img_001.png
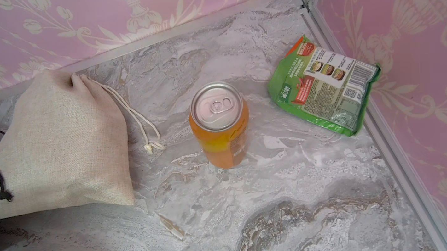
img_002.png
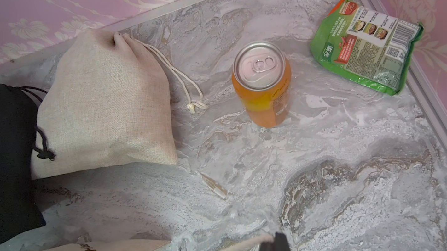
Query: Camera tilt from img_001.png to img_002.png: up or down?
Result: down
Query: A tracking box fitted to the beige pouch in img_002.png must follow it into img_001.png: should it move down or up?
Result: down
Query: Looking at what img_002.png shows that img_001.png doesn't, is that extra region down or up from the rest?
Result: down
